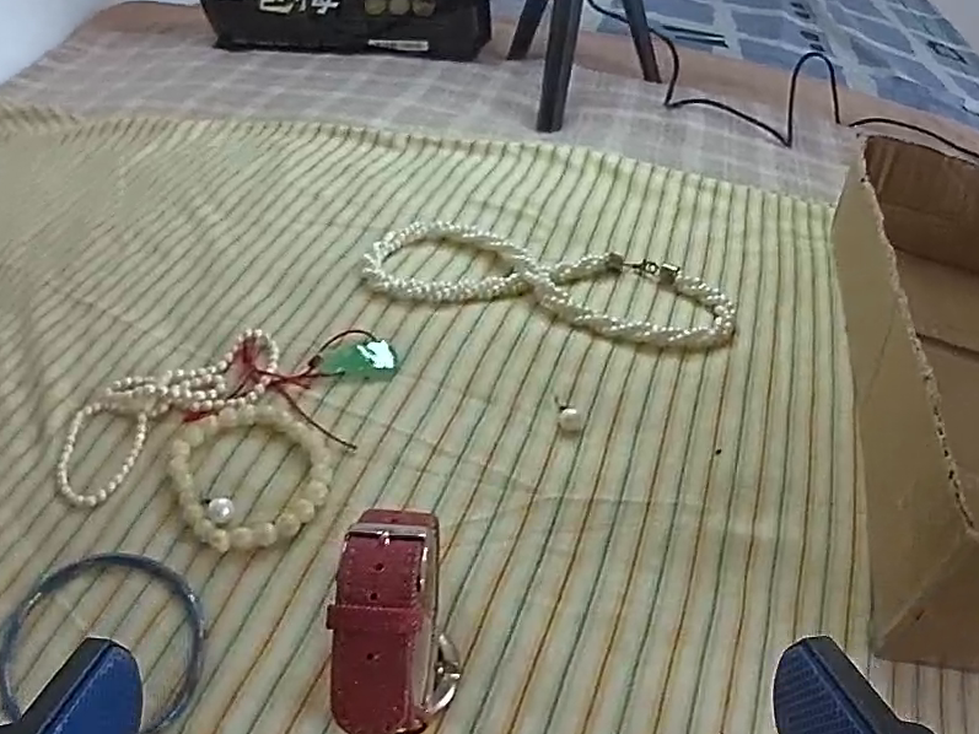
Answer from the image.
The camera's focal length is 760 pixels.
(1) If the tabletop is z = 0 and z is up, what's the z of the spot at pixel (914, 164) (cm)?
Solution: 5.4 cm.
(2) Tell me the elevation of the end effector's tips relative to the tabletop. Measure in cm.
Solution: 7.7 cm.
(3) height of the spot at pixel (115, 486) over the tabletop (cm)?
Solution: 0.0 cm.
